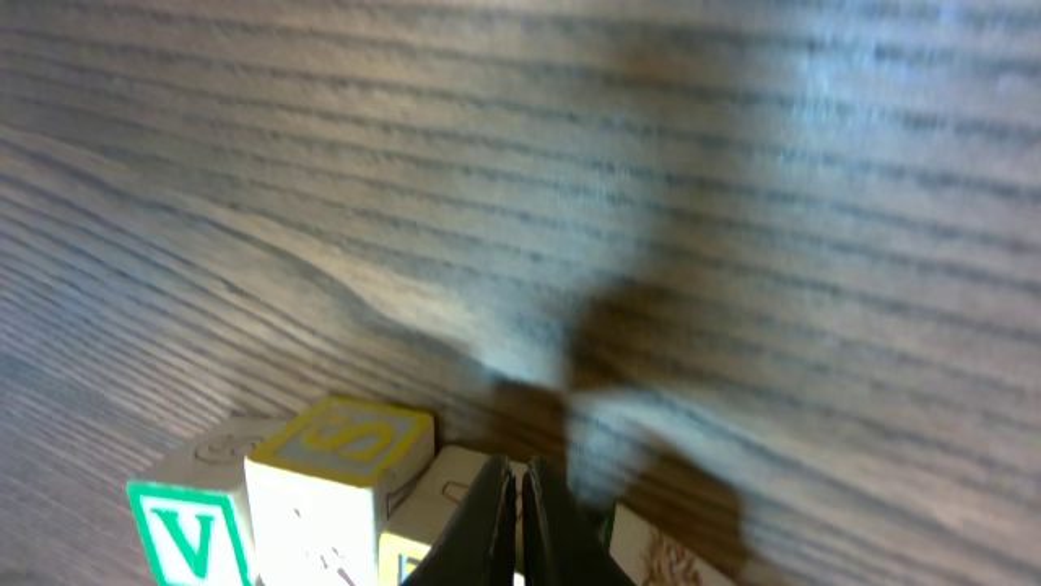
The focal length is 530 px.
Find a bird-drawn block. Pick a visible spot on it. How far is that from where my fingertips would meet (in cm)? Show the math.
Where the fingertips would meet: pixel (514, 484), depth: about 9.5 cm
Bird-drawn block: pixel (334, 471), depth: about 10.2 cm
Forward = object depth - fingertip depth = 10.2 - 9.5 = 0.7 cm
Right of the fingertips: about -3.5 cm
Down from the fingertips: about 0.0 cm
Total distance = sqrt(forward^2 + right^2 + down^2) = sqrt(0.7^2 + (-3.5)^2 + 0.0^2) = 3.6 cm
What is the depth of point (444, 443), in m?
0.12
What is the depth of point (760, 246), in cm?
9.3
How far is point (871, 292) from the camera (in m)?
0.09
